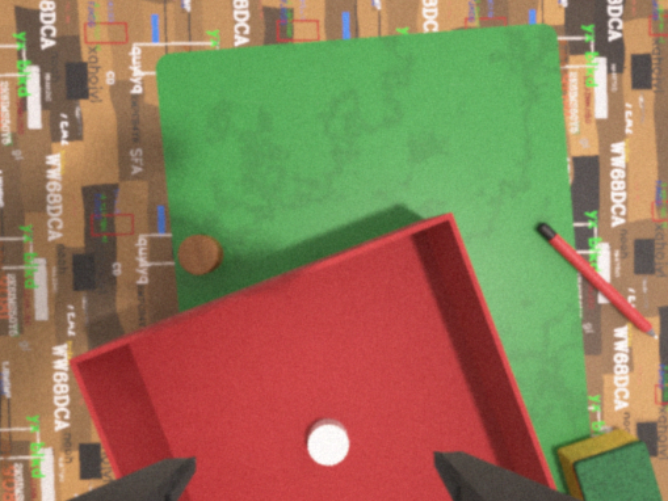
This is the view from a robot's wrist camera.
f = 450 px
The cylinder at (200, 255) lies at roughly 34.3 cm from the camera.
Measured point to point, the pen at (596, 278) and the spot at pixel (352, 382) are 21.7 cm apart.
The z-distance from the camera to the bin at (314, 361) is 36.4 cm.
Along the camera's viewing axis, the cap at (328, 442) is 35.3 cm out.
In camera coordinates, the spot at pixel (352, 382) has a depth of 36.6 cm.
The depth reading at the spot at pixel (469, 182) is 36.9 cm.
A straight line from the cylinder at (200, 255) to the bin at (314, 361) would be 12.5 cm long.
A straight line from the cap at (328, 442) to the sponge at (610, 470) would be 22.1 cm long.
